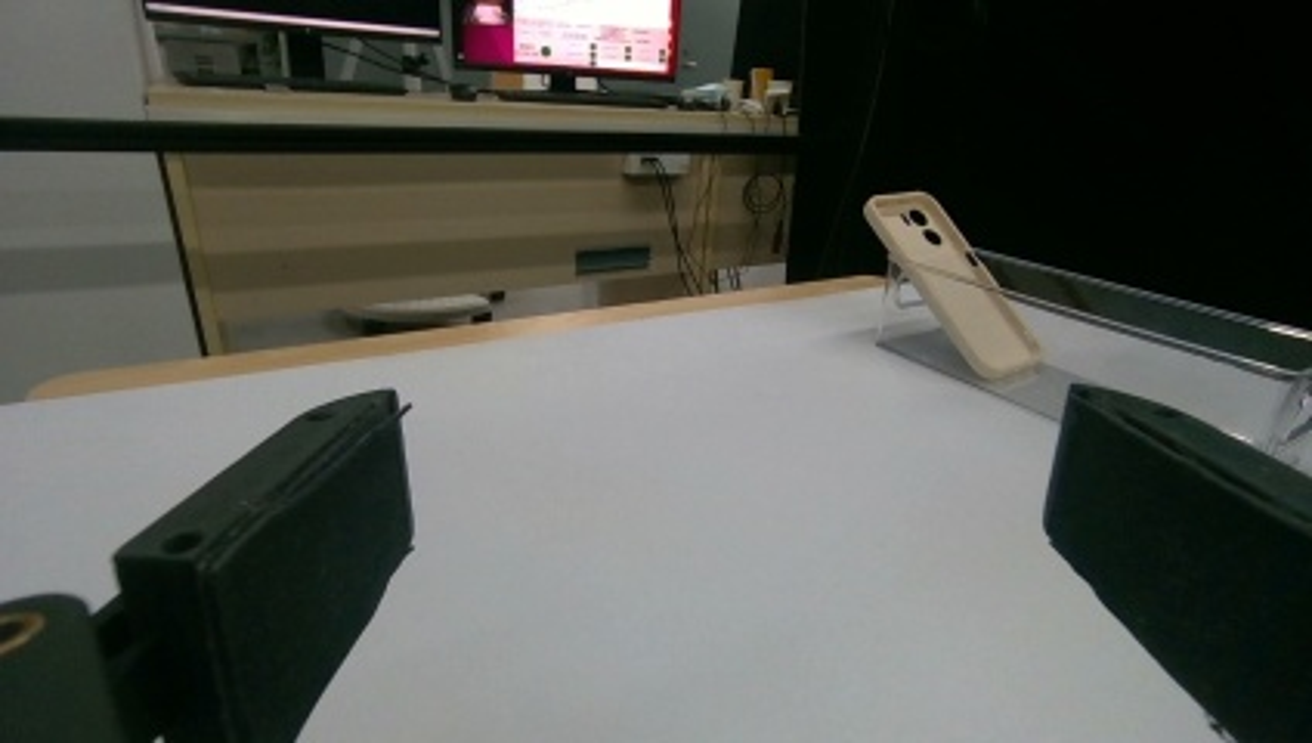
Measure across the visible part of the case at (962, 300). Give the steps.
Actual size: about 17.3 cm
Opposite edges: (886, 195), (1015, 373)
Apparent size = sqrt((1015 - 886)^2 + (373 - 195)^2) = 220 px
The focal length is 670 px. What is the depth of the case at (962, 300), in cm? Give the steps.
Distance from the camera = focal length * actual size / apparent size = 670 * 17.3 / 220 = 52.7 cm
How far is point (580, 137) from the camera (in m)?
1.218
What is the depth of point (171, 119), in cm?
113.8
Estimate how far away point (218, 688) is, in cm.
5.4
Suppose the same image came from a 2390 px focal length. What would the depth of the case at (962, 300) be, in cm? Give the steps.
Distance from the camera = focal length * actual size / apparent size = 2390 * 17.3 / 220 = 187.9 cm
